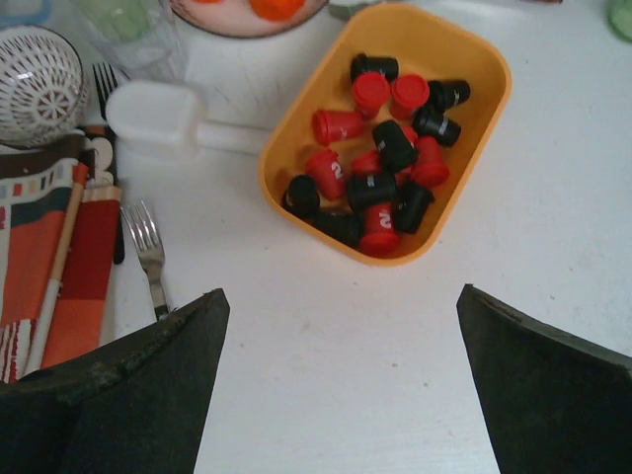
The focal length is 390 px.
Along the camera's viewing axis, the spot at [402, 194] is 36.3 cm out.
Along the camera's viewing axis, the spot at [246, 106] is 41.1 cm out.
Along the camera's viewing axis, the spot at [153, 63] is 36.6 cm out.
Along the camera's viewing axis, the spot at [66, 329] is 32.8 cm out.
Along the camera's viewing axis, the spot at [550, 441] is 8.2 cm out.
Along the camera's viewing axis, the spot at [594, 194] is 39.2 cm out.
